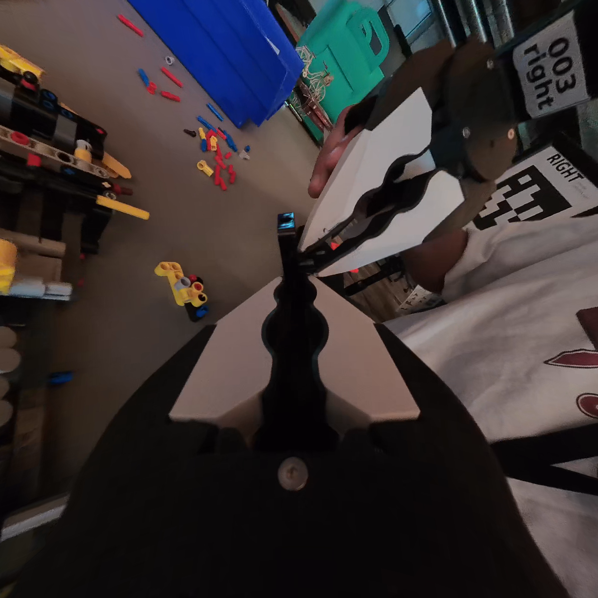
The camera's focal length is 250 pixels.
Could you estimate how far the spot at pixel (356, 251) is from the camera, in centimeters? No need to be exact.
12

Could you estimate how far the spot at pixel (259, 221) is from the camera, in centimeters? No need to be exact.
31

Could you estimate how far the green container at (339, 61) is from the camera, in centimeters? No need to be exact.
99

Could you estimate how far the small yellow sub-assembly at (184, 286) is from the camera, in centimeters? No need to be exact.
16

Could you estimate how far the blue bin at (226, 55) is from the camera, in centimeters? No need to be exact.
31

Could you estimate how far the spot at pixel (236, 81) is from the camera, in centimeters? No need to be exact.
33

